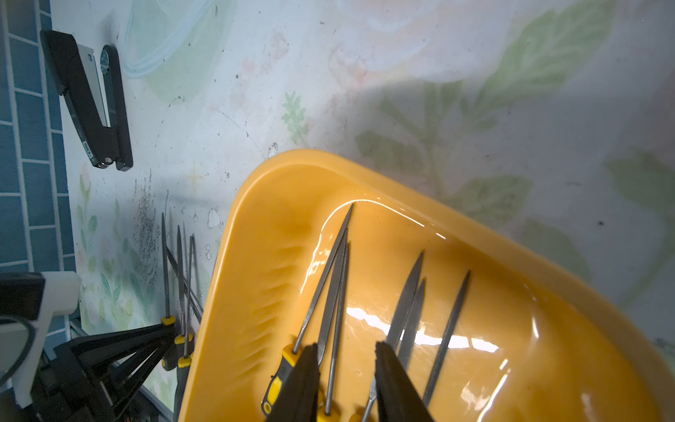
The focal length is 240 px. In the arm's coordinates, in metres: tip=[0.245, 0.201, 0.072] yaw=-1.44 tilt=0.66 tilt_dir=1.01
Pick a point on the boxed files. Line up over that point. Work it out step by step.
Boxed files: pixel (405, 303)
Going straight down, the gripper lands at: (390, 301)
Offset right in the picture: about 0.009 m
Offset up in the picture: about 0.001 m
Picture right, in the arm's axes = (cos(yaw), sin(yaw)) = (cos(-1.44), sin(-1.44)) = (0.130, -0.991)
Picture up, in the arm's axes = (-sin(yaw), cos(yaw)) = (0.991, 0.130)
Move = offset right * picture right + offset up * picture up = 0.009 * (0.130, -0.991) + 0.001 * (0.991, 0.130) = (0.002, -0.009) m
Target = tip + move = (0.245, 0.201) + (0.002, -0.009) = (0.247, 0.192) m
Length of the move = sqrt(0.002^2 + (-0.009)^2) = 0.009 m
Lined up before moving (within 0.02 m)? 0.009 < 0.02, so yes
